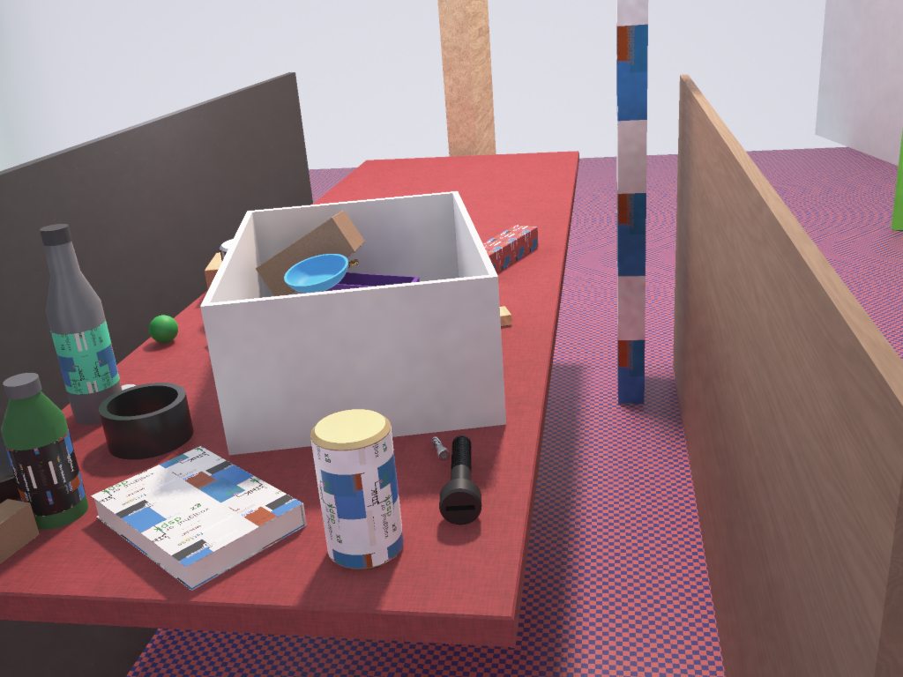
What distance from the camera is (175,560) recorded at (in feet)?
2.44

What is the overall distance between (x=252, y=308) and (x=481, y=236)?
32.70 inches

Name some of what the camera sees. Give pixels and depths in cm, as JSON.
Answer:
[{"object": "book", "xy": [198, 515], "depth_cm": 79.7}, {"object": "bolt", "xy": [440, 449], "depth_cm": 90.1}]

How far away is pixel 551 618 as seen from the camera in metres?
1.61

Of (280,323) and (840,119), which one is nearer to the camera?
(280,323)

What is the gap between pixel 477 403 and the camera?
95.2 cm

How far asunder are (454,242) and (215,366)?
1.592ft

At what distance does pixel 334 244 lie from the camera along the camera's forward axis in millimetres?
1131

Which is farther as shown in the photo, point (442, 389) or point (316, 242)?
point (316, 242)

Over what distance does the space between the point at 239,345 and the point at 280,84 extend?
157.2cm

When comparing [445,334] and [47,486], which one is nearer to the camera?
[47,486]

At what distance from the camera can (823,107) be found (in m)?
5.44

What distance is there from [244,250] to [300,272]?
0.09 m

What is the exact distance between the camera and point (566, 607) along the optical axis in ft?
5.35

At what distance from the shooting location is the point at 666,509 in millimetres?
1897

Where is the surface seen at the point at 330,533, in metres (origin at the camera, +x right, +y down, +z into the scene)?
(-0.101, 0.163, 0.739)

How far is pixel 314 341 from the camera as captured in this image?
0.91 metres

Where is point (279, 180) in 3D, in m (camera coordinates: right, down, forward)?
(-0.446, -0.409, 2.288)
